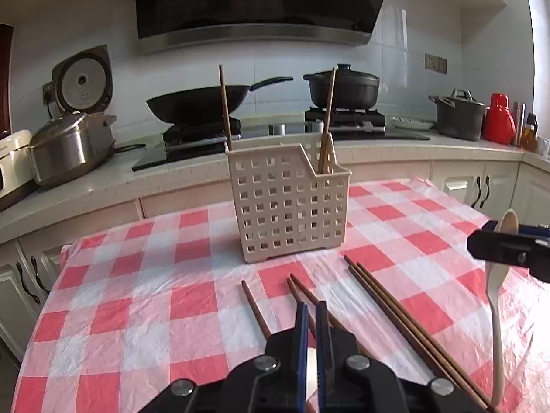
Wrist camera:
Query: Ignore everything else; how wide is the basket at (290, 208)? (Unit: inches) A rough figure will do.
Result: 6 inches.
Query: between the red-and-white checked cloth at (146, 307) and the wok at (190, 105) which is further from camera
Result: The wok.
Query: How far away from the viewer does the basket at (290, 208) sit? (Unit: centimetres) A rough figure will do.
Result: 32 centimetres.
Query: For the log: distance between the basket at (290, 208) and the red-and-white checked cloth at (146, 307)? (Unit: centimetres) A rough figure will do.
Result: 21 centimetres.
